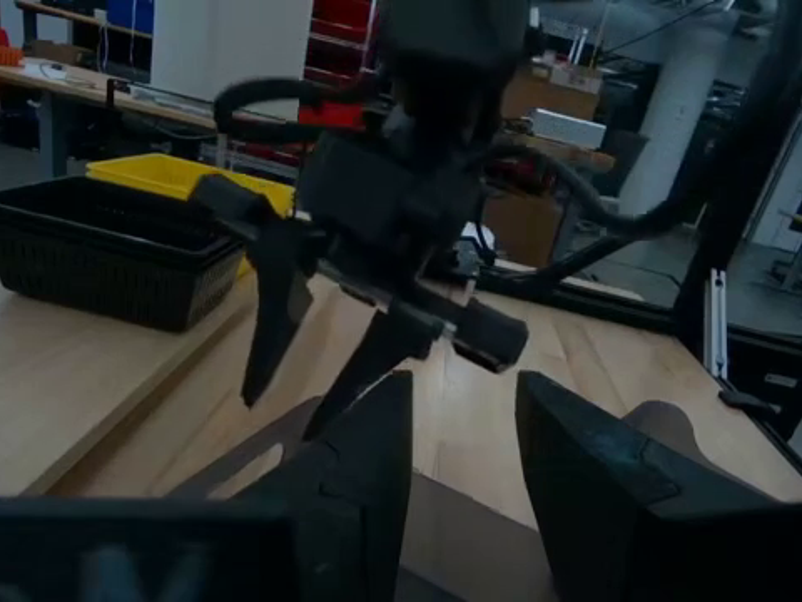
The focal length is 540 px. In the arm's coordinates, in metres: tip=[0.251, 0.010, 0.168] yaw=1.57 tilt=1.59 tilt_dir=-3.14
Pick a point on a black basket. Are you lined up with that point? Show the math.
Black basket: at (112, 251)
Going straight down, the gripper lands: below the image
Error right in the image: about -0.198 m
Error up in the image: about 0.236 m
Image right, in the arm's axes = (cos(yaw), sin(yaw)) = (cos(1.57), sin(1.57)) = (0.001, 1.000)
Image up, in the arm's axes = (-sin(yaw), cos(yaw)) = (-1.000, 0.001)
Move = error right * image right + error up * image up = -0.198 * (0.001, 1.000) + 0.236 * (-1.000, 0.001) = (-0.236, -0.198) m
Goal = tip + move = (0.251, 0.010) + (-0.236, -0.198) = (0.015, -0.188) m
Length of the move = sqrt((-0.236)^2 + (-0.198)^2) = 0.308 m
Lined up (within 0.02 m)? 0.308 >= 0.02, so no
